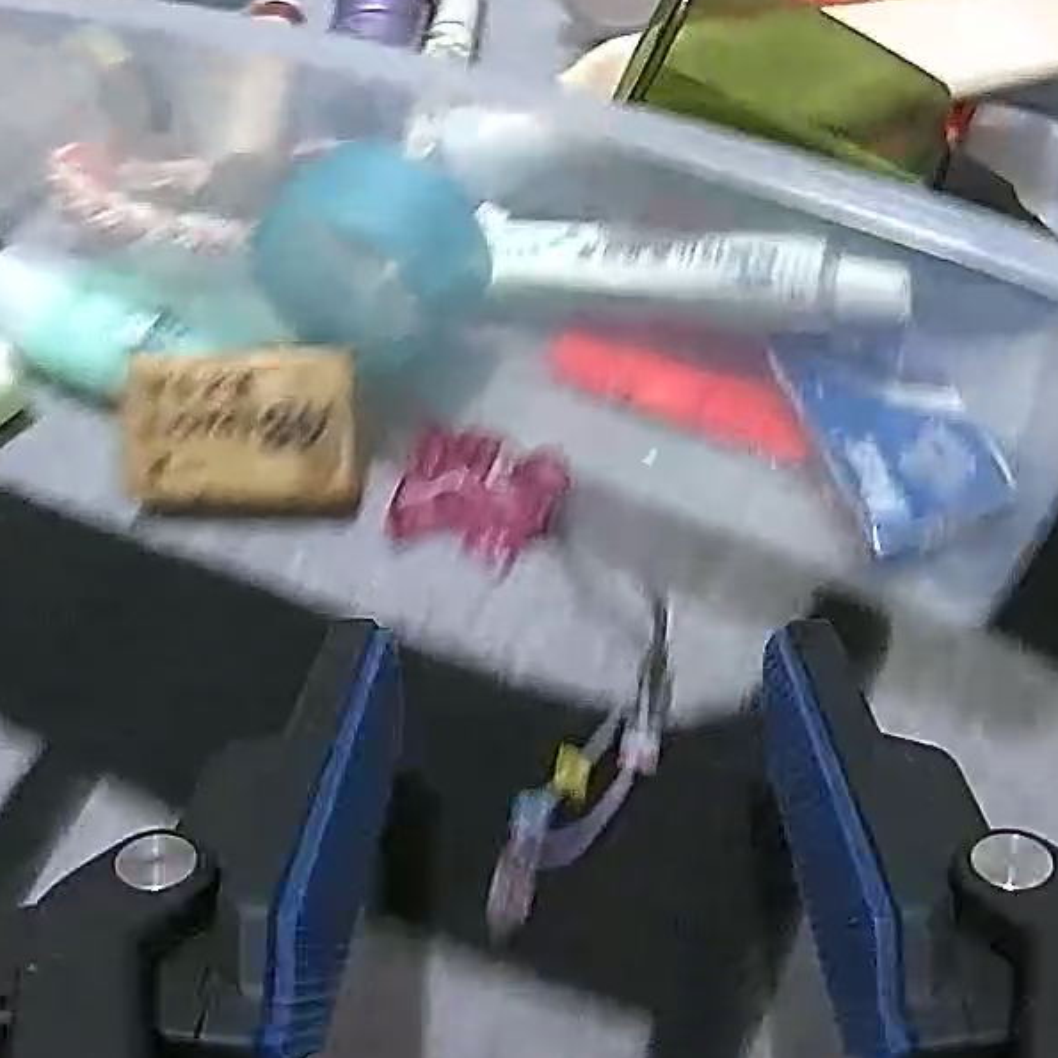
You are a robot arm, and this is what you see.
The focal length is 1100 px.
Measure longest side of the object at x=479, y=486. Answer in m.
0.026 meters
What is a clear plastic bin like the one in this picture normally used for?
It is normally used for storing and carrying loose items together.
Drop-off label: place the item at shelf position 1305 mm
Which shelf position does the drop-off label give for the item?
1305 mm
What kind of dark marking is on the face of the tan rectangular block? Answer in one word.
Lettering
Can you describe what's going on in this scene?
A gripper with two blue-lined jaws is pointed at a translucent plastic bin holding a jumble of small, colourful items. Inside are a blue round object, a white tube, a tan rectangular block and a crumpled dark pink piece, among other things. The view is blurred, and more objects sit behind the bin.
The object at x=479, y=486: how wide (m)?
0.018 meters
